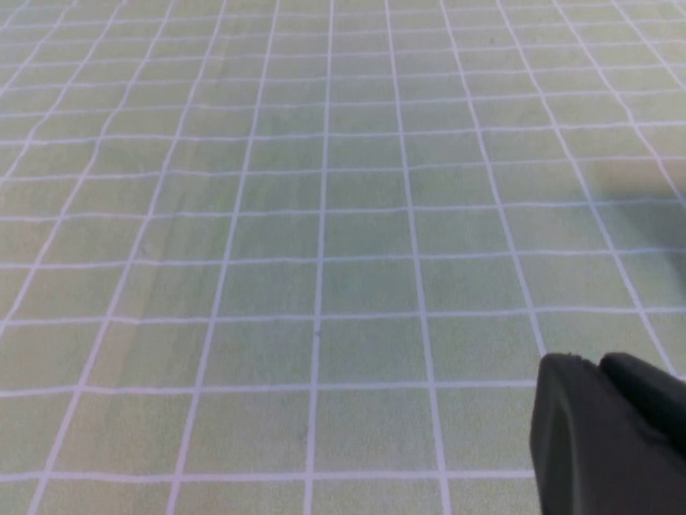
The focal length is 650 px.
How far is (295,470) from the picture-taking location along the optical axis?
23.2 centimetres

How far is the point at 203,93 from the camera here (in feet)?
1.404

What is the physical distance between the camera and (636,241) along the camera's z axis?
12.01 inches

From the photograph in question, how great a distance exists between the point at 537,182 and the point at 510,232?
4.3cm

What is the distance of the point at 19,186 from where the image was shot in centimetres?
36.6

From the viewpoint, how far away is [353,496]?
0.224 m

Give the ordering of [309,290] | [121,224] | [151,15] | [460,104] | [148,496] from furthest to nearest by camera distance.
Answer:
[151,15], [460,104], [121,224], [309,290], [148,496]

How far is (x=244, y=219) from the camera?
13.12 inches

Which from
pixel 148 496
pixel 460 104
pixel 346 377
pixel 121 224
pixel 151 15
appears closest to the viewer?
pixel 148 496

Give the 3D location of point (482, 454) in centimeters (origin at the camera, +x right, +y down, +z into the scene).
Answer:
(5.2, 6.7, 23.3)

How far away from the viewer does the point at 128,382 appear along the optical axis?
0.264 m

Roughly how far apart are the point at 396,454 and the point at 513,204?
0.154 meters

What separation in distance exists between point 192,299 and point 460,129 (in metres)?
0.189

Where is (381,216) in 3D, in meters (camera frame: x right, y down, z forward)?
(0.022, -0.025, 0.329)

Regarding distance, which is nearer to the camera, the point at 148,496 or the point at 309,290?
the point at 148,496

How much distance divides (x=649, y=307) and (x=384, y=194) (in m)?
0.137

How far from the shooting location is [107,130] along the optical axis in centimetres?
40.2

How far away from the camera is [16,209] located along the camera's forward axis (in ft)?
1.150

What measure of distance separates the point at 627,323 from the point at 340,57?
0.905ft

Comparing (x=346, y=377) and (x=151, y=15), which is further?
(x=151, y=15)

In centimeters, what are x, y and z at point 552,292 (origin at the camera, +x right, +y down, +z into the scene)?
(9.4, 1.2, 28.6)

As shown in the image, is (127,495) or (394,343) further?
(394,343)

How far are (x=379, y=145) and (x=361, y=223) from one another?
0.228 feet
